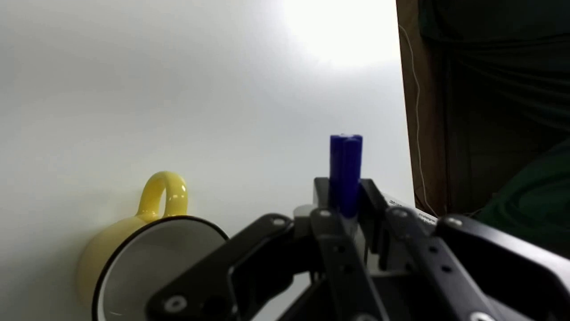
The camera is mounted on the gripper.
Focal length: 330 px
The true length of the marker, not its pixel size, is 37 millimetres.
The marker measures 14 millimetres across.
